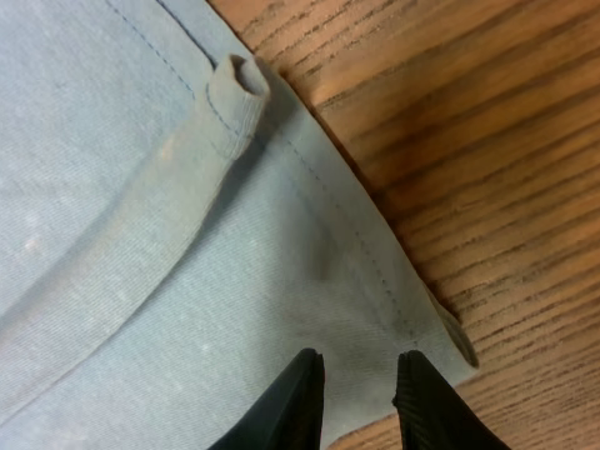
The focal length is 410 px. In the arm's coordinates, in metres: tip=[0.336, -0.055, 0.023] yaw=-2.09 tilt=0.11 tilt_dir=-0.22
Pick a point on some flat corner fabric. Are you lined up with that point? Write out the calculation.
Flat corner fabric: at (336, 288)
Going straight down, the gripper lands at: (362, 306)
Error right in the picture ~ -0.008 m
Error up in the picture ~ 0.006 m
Picture right, in the arm's axes = (cos(yaw), sin(yaw)) = (cos(-2.09), sin(-2.09)) = (-0.496, -0.868)
Picture up, in the arm's axes = (-sin(yaw), cos(yaw)) = (0.868, -0.496)
Move = error right * picture right + error up * picture up = -0.008 * (-0.496, -0.868) + 0.006 * (0.868, -0.496) = (0.009, 0.004) m
Goal = tip + move = (0.336, -0.055) + (0.009, 0.004) = (0.345, -0.051) m
Length of the move = sqrt(0.009**2 + 0.004**2) = 0.010 m
Lined up (within 0.02 m)? 0.010 < 0.02, so yes
